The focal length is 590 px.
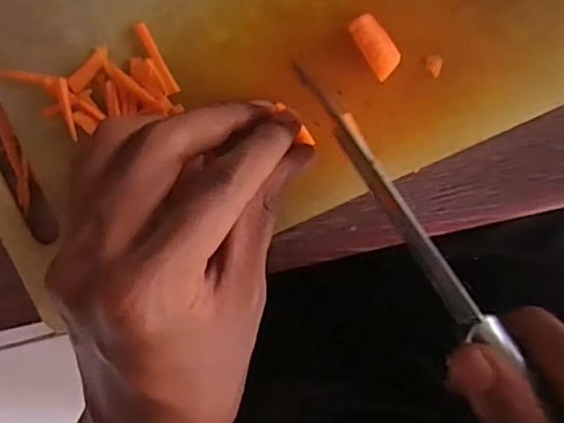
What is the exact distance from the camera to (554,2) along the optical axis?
0.714 feet

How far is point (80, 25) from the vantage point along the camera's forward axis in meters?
0.228

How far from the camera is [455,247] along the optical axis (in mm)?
358

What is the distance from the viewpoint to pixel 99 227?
0.180 m

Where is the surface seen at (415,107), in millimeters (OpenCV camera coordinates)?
(51, -40, 228)

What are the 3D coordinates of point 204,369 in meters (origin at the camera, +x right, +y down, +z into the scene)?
(-0.025, 0.049, 0.192)

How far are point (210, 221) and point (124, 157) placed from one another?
0.039 meters

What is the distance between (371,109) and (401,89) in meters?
0.014

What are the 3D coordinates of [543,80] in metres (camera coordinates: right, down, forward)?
(0.096, -0.049, 0.222)

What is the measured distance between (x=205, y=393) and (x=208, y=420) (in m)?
0.012

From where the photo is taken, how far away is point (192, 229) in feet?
0.567

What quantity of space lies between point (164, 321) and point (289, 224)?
0.085m

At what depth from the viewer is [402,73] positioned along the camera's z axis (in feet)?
0.740

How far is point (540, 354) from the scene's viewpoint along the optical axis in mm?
216

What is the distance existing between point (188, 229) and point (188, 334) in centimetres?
3.2

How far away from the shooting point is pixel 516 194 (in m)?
0.240

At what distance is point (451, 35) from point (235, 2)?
8.3cm

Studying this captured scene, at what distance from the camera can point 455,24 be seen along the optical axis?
22.1cm
